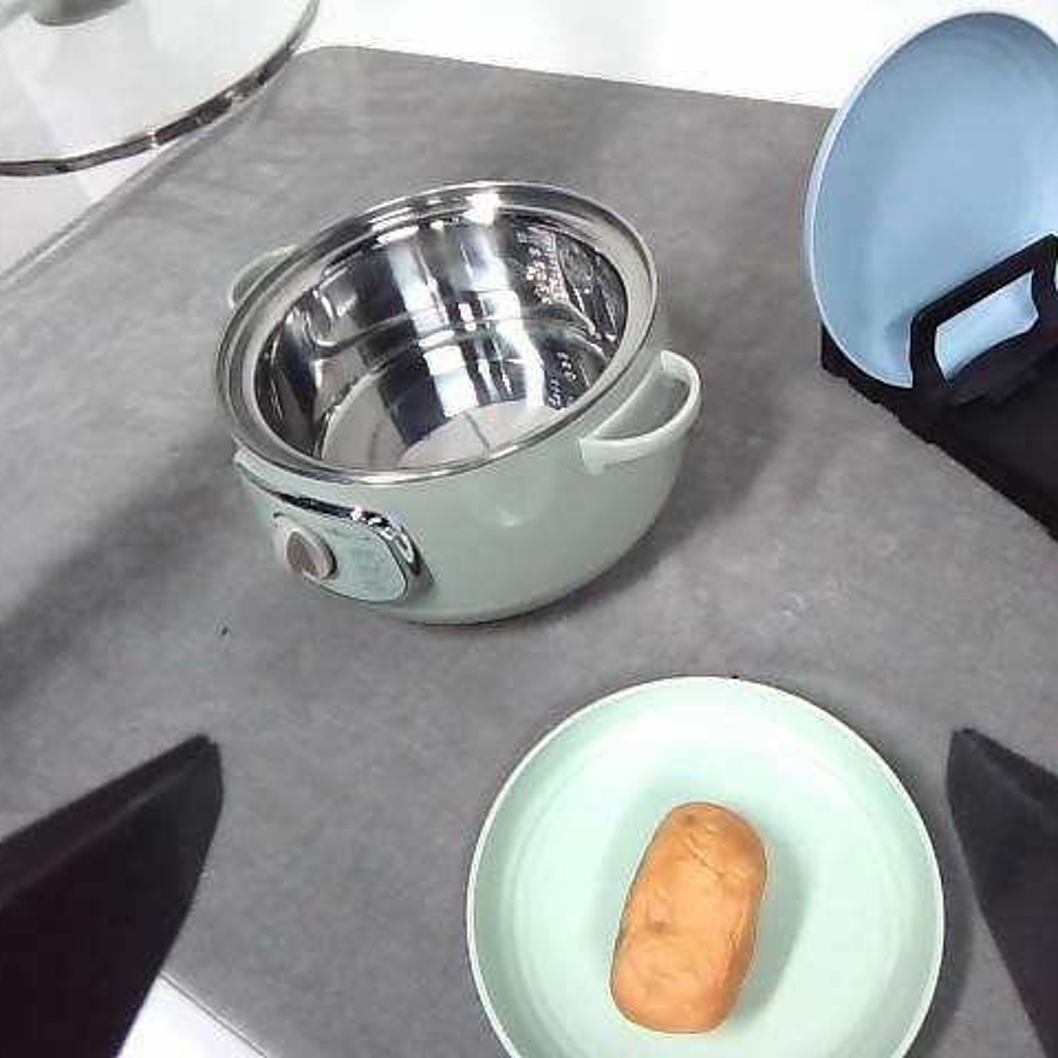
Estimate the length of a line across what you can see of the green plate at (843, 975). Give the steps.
Real size ≈ 19.9 cm
Edge pixels: (472, 867), (935, 867)
Size in the image = 935 − 472 = 463 px
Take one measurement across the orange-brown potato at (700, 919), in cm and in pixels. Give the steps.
Real size ≈ 5.2 cm
Edge pixels: (625, 906), (755, 930)
Size in the image = √((755 − 625)² + (930 − 906)²) = 132 px
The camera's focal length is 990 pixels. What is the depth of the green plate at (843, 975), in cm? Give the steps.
Distance from the camera = focal length × real size ÷ size in the image = 990 × 19.9 ÷ 463 = 42.6 cm
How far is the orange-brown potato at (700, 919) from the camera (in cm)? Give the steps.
Distance from the camera = focal length × real size ÷ size in the image = 990 × 5.2 ÷ 132 = 39.0 cm
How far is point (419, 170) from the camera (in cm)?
88.4
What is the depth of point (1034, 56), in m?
0.55
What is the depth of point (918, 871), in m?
0.42
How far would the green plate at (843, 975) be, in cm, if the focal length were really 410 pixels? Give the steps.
Distance from the camera = focal length × real size ÷ size in the image = 410 × 19.9 ÷ 463 = 17.6 cm
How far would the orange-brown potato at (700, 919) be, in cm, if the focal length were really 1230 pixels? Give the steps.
Distance from the camera = focal length × real size ÷ size in the image = 1230 × 5.2 ÷ 132 = 48.5 cm
